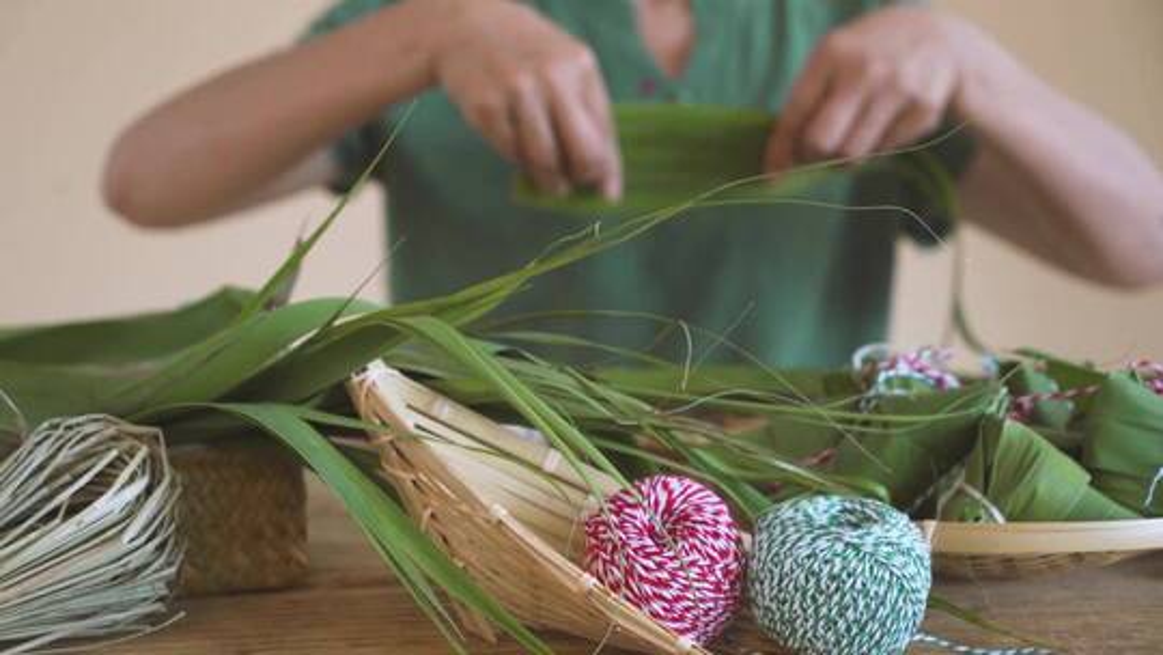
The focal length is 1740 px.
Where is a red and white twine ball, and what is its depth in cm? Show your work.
Pixel: (668, 554)
Edges: (610, 496), (731, 615)
Size in pixels = sqrt((731 - 610)^2 + (615 - 496)^2) = 170 px
Physical size ≈ 6.2 cm
Distance from the camera = focal length * physical size / size in pixels = 1740 * 6.2 / 170 = 63.5 cm
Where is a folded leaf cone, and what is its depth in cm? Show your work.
Pixel: (1026, 481)
Edges: (965, 468), (1136, 516)
Size in pixels = sqrt((1136 - 965)^2 + (516 - 468)^2) = 178 px
Physical size ≈ 7.1 cm
Distance from the camera = focal length * physical size / size in pixels = 1740 * 7.1 / 178 = 69.4 cm
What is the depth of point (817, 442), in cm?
78.2
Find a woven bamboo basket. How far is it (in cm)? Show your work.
Pixel: (240, 518)
Edges: (227, 444), (253, 589)
Size in pixels = sqrt((253 - 227)^2 + (589 - 444)^2) = 147 px
Physical size ≈ 6.4 cm
Distance from the camera = focal length * physical size / size in pixels = 1740 * 6.4 / 147 = 75.8 cm
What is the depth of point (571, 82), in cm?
98.0
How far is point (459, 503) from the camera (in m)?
0.66
